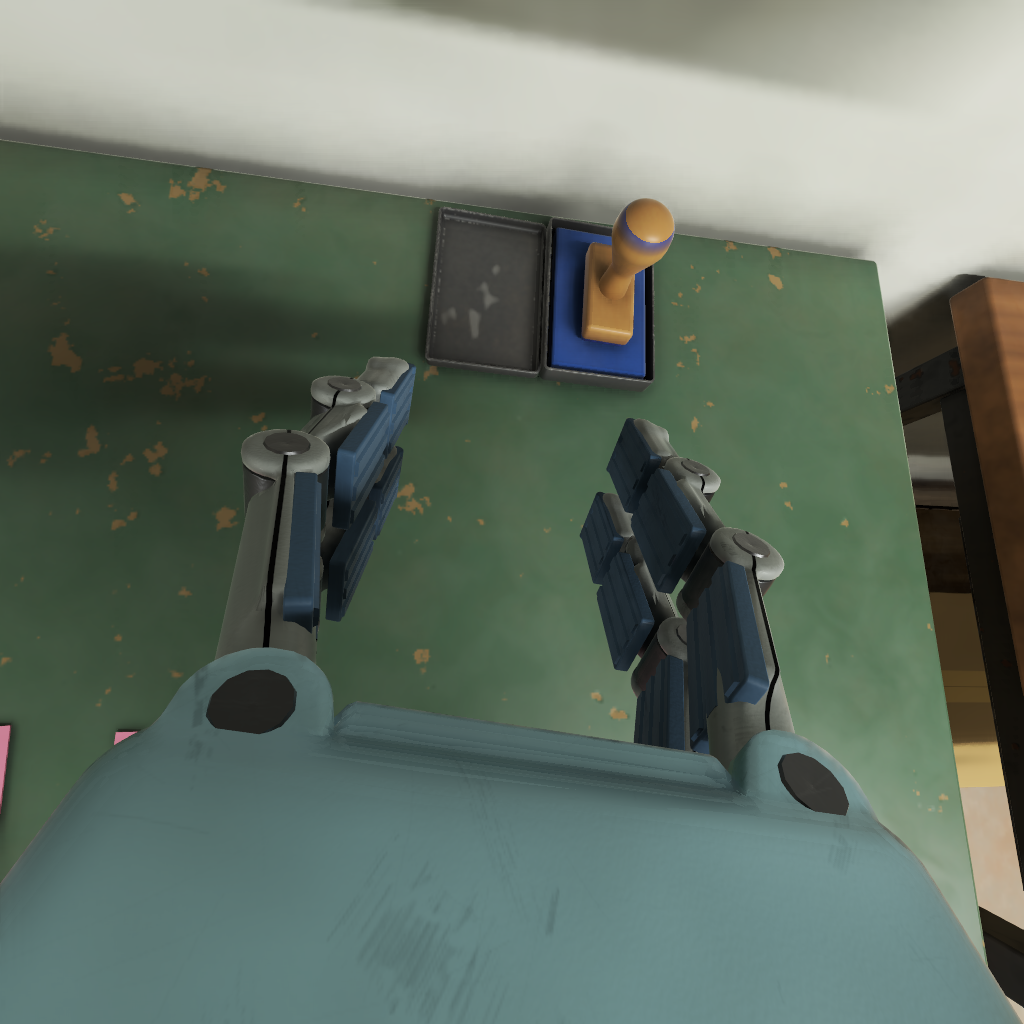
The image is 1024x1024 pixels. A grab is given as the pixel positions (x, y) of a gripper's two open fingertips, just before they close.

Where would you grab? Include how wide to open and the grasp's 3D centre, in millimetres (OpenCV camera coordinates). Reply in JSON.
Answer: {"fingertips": [[582, 212], [669, 306]], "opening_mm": 71, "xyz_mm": [63, -140, 272]}

